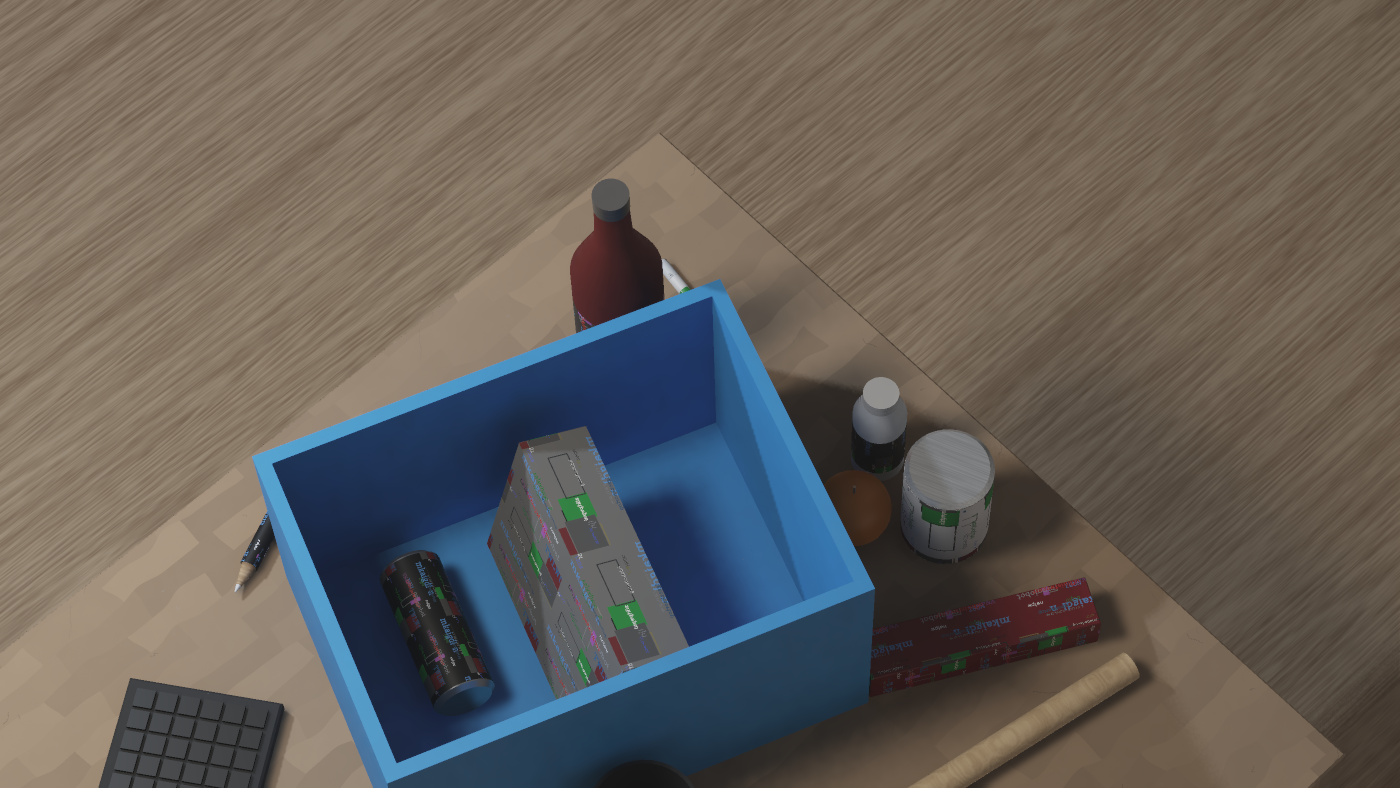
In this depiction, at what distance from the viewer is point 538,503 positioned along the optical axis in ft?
9.15

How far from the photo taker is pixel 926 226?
4170 mm

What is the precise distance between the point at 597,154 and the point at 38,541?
81.5cm

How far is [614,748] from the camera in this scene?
8.962ft

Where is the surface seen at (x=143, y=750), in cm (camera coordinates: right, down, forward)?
(-45.3, 29.0, 284.4)

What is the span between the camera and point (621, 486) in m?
2.97

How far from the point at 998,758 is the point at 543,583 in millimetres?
394

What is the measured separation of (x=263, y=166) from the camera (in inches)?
166.43

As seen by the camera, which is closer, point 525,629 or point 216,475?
point 525,629

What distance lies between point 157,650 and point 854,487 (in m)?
0.59

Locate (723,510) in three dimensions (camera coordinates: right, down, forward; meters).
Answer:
(0.020, 0.098, 2.953)

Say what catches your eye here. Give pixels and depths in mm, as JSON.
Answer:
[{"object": "battery", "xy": [674, 277], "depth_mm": 3054}, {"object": "box", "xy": [982, 636], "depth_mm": 2857}]

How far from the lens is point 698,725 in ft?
9.06

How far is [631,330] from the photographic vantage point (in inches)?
110.06

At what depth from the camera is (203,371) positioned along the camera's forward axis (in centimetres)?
409.4

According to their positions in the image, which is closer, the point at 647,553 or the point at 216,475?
the point at 647,553

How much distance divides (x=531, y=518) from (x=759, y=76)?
5.107 feet
